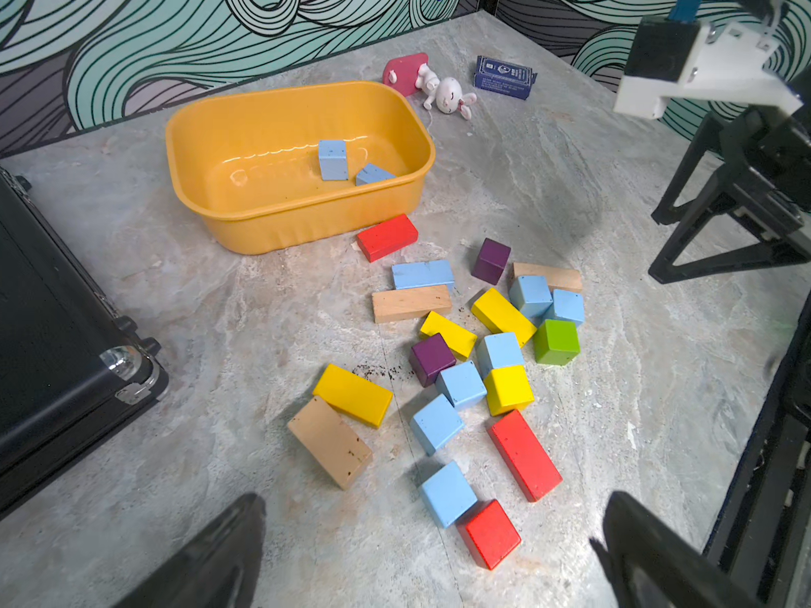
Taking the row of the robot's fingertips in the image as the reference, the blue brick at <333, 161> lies above it.
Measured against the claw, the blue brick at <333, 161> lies left.
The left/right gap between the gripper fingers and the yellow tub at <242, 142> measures 9 in left.
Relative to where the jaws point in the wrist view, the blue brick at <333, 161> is 2 in up.
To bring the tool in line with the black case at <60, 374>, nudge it left.
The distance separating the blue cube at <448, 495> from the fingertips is 6 in.
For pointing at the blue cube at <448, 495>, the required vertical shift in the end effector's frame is down.
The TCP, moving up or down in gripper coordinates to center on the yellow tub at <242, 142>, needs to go 3 in up.
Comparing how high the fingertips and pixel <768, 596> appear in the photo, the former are higher.
